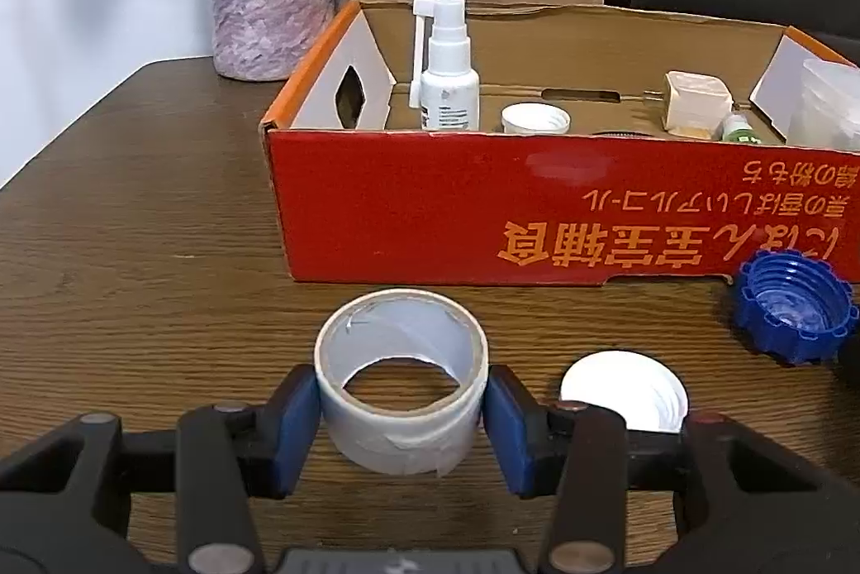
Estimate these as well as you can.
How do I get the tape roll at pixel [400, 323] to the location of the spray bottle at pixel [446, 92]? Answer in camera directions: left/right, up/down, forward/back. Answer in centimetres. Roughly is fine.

2 centimetres to the right, 9 centimetres up, 12 centimetres forward.

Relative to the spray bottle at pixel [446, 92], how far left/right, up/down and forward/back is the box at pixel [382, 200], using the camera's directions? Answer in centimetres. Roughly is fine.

3 centimetres to the left, 5 centimetres down, 6 centimetres back.

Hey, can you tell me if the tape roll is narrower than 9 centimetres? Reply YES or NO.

YES.

